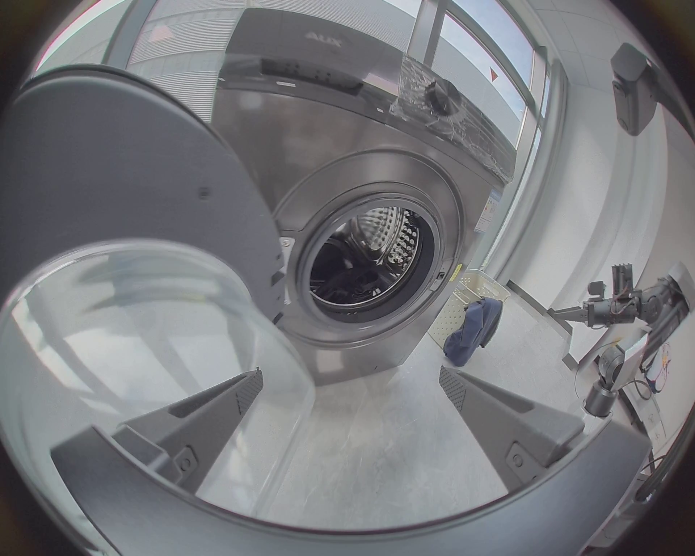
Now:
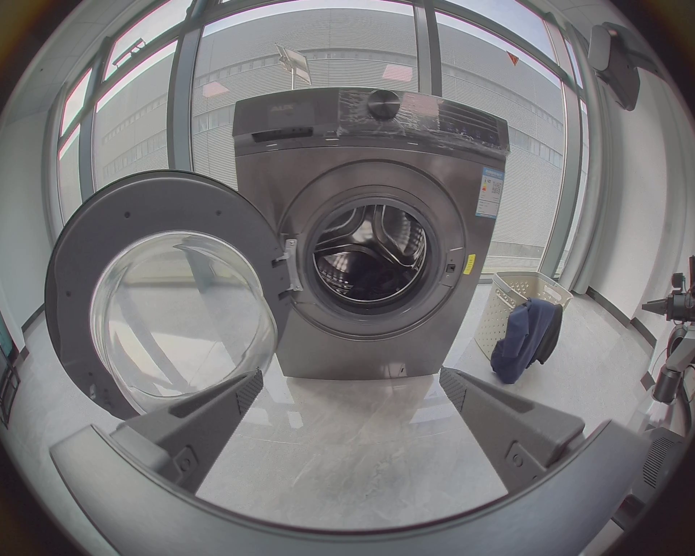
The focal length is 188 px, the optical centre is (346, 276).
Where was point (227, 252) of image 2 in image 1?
[215, 276]
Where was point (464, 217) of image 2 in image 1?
[465, 231]
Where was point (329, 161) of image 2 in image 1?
[369, 140]
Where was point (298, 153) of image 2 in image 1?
[330, 114]
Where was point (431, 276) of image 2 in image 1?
[419, 281]
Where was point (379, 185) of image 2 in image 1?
[409, 185]
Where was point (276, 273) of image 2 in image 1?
[273, 292]
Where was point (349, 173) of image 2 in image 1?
[384, 162]
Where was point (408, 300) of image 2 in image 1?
[396, 305]
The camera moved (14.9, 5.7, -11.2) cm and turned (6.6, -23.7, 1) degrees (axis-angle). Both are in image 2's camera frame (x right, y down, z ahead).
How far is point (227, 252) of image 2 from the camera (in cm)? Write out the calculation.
Same point in image 1: (215, 276)
Lens distortion: too large to triangulate
Estimated depth ≈ 26.9 cm
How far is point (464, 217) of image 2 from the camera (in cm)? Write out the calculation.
Same point in image 1: (465, 231)
Lens distortion: too large to triangulate
Estimated depth ≈ 36.4 cm
